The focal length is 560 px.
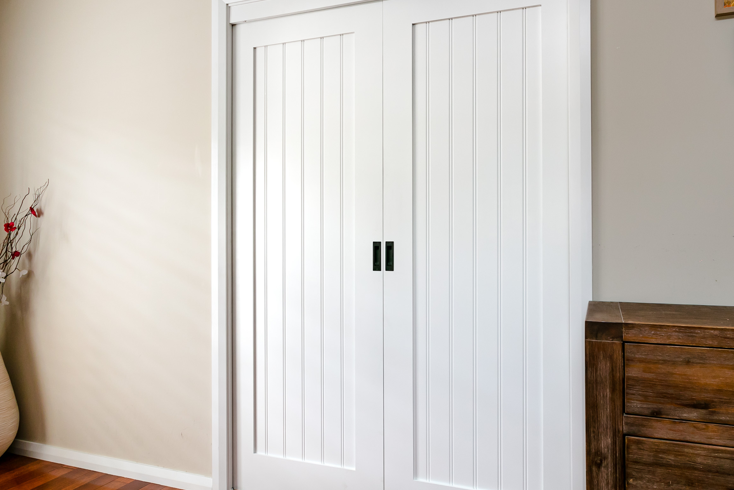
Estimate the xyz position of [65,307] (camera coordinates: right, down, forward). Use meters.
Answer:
(-1.47, 0.30, 2.88)

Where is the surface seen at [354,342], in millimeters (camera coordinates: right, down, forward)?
(-43, 379, 2239)

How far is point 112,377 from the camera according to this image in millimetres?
2767

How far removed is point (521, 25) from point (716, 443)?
4.62ft

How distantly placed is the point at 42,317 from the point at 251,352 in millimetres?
1233

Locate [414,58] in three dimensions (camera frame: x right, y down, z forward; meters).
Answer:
(0.18, -0.71, 2.08)

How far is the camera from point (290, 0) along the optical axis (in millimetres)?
2272

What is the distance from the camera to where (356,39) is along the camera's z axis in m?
2.17

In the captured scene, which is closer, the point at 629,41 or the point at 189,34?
the point at 629,41

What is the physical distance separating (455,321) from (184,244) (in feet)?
4.13

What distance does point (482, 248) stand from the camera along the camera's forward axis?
1997 mm

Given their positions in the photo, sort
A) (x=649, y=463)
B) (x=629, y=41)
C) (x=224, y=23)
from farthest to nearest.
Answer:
(x=224, y=23)
(x=629, y=41)
(x=649, y=463)

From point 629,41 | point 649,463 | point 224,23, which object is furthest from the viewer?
point 224,23

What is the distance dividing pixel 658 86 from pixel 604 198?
0.39 meters

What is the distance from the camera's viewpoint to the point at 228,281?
2458 millimetres

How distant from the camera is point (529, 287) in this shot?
6.32ft

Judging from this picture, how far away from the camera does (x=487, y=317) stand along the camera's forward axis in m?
2.00

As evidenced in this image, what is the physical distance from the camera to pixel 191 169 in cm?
250

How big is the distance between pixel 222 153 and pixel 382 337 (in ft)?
3.39

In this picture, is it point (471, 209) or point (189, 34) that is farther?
point (189, 34)

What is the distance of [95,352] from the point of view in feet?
9.22

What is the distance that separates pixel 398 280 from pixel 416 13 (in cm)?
101

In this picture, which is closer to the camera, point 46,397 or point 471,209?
point 471,209
